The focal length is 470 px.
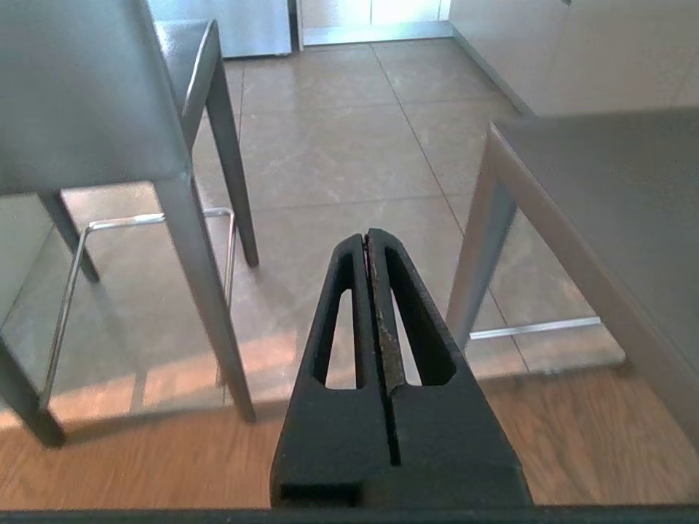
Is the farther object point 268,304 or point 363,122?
point 363,122

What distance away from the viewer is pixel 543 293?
1.094 m

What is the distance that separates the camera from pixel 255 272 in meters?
1.143

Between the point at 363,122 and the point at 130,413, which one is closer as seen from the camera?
the point at 130,413

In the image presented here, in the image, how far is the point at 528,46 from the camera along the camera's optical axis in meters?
1.515

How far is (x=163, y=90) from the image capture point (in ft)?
1.411

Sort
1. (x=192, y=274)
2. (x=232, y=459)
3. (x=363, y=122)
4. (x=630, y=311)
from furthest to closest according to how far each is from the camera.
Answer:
(x=363, y=122)
(x=232, y=459)
(x=192, y=274)
(x=630, y=311)

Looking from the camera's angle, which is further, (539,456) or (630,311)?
(539,456)

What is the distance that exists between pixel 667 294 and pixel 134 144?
1.558 feet

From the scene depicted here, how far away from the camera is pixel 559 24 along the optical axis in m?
1.341

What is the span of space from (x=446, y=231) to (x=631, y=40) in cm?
59.4

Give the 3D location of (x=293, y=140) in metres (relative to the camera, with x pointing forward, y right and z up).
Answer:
(1.594, -0.192, 0.416)

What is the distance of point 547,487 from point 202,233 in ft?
2.270

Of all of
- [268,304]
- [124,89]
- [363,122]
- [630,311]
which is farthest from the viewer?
[363,122]

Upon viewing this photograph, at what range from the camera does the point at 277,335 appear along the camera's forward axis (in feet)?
3.301

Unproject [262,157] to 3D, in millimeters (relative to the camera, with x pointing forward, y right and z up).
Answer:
(1517, -285, 340)

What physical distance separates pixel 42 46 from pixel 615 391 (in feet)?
3.388

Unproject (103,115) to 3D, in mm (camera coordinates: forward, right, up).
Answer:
(429, -232, 138)

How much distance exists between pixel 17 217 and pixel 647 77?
4.899 feet

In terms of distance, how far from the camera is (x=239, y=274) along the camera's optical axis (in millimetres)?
1138

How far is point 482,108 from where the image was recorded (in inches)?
68.73

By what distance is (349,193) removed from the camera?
1377 millimetres

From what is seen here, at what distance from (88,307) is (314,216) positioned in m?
0.609
